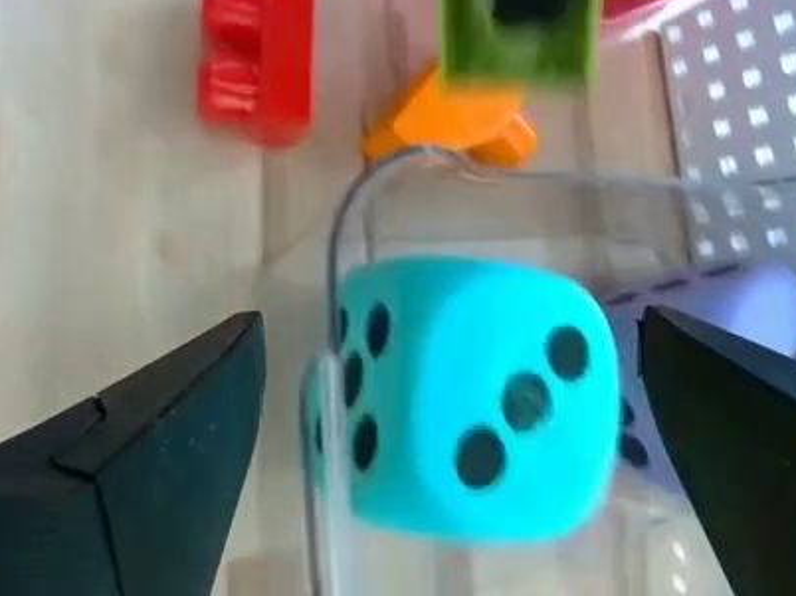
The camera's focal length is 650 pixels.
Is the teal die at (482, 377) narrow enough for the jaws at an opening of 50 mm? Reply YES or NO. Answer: NO
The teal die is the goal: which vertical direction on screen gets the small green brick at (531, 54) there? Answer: down
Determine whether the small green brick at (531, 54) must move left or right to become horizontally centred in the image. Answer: left
